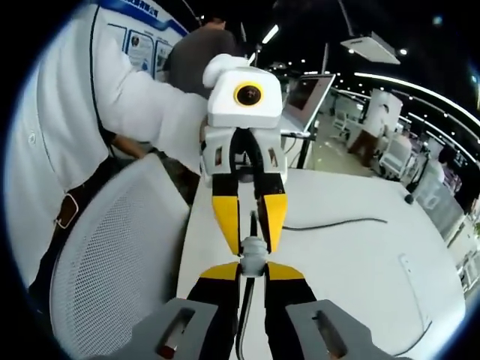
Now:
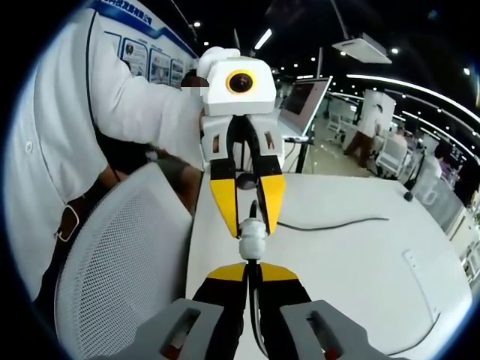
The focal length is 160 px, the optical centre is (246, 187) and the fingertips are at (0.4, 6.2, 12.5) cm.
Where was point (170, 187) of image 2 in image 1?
[168, 177]
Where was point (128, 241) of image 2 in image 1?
[125, 231]
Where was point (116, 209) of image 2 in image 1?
[114, 199]
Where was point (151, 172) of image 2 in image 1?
[150, 163]
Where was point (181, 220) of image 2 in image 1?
[177, 210]
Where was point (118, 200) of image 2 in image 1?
[116, 191]
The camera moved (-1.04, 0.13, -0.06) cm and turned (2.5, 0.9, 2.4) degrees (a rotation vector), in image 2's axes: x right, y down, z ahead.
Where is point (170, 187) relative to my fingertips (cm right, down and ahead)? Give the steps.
Same point in image 1: (168, 177)
Lens distortion: small
Corrected for the turn = (168, 177) rotated by (-2.5, -0.9, -2.4) degrees = (165, 187)
Shift in x = 165 − 170 = -5 px, too small to triangulate
Depth by eye ≈ 30.9 cm
Right of the camera ≈ -16.0 cm
Down from the camera ≈ 0.2 cm
From the fingertips = (right, down, depth) − fingertips = (-16.0, 0.2, 30.9) − (0.4, 6.2, 12.5) = (-16.4, -6.0, 18.4) cm
Between the fingers? no
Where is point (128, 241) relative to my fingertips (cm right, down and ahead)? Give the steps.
Same point in image 1: (125, 231)
Lens distortion: too large to triangulate
Depth by eye ≈ 18.5 cm
Right of the camera ≈ -18.1 cm
Down from the camera ≈ 8.3 cm
From the fingertips = (right, down, depth) − fingertips = (-18.1, 8.3, 18.5) − (0.4, 6.2, 12.5) = (-18.5, 2.1, 6.0) cm
Between the fingers? no
